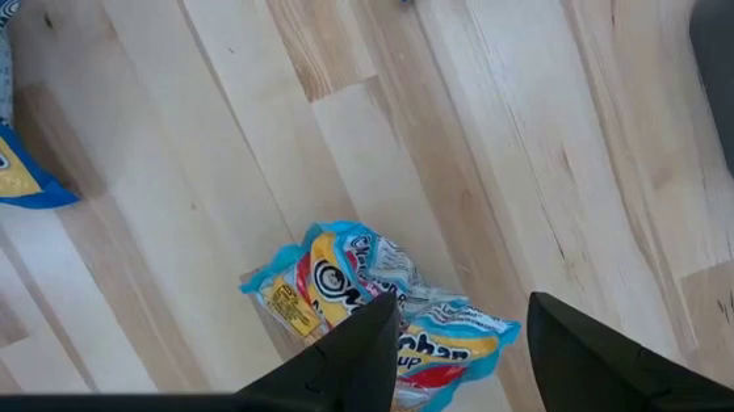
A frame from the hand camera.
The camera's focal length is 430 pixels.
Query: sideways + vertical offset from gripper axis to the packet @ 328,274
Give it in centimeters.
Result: left: 5.5, down: 3.0
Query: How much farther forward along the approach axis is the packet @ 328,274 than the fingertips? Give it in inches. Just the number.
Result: 3.4
